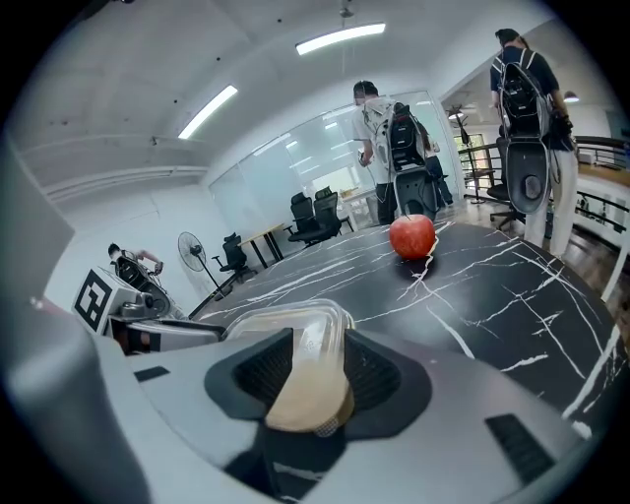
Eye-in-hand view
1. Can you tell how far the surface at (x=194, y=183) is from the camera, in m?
roughly 2.87 metres
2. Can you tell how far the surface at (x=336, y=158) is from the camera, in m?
roughly 2.58 metres
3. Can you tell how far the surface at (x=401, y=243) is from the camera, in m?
roughly 0.23 metres
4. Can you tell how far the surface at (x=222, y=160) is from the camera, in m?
roughly 2.79 metres
